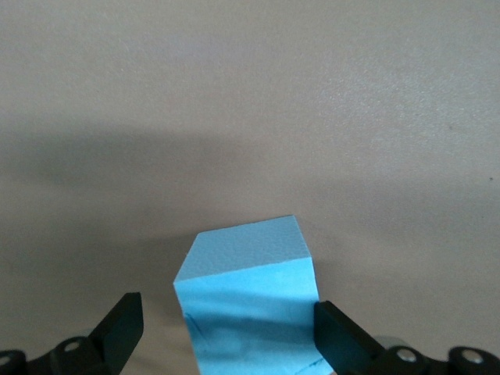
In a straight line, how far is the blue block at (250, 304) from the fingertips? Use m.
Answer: Looks like 0.035 m.
